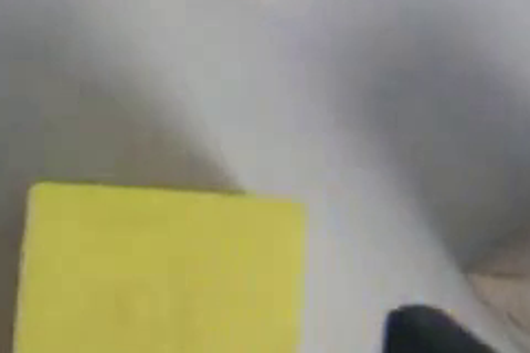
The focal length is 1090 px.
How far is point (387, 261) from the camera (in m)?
0.293
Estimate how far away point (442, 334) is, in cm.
10.9
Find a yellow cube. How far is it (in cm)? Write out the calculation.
Position in the image: (162, 296)
Edges: (17, 325), (297, 342)
Size in the image = √((297 − 17)² + (342 − 325)²) = 281 px
Real size ≈ 5.9 cm
Distance from the camera = focal length × real size / size in the image = 1090 × 5.9 / 281 = 22.9 cm
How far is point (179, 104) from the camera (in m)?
0.298
